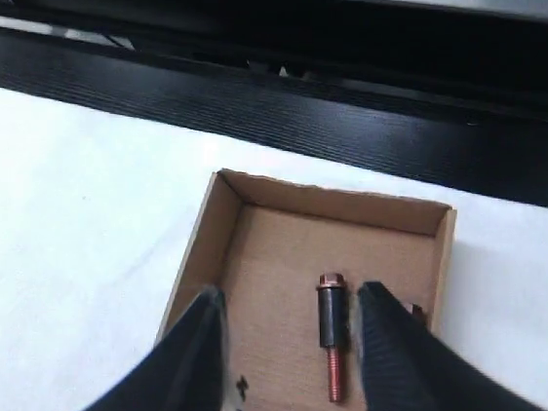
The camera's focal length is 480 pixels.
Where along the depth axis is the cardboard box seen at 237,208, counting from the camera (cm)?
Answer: 34.5 cm
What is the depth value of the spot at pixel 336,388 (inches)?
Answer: 11.6 in
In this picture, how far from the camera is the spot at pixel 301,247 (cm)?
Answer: 34.2 cm
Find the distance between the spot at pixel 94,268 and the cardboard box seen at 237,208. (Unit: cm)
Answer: 12.2 cm
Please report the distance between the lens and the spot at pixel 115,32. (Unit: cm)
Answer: 47.9 cm
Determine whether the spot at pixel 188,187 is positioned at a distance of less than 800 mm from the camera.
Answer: Yes
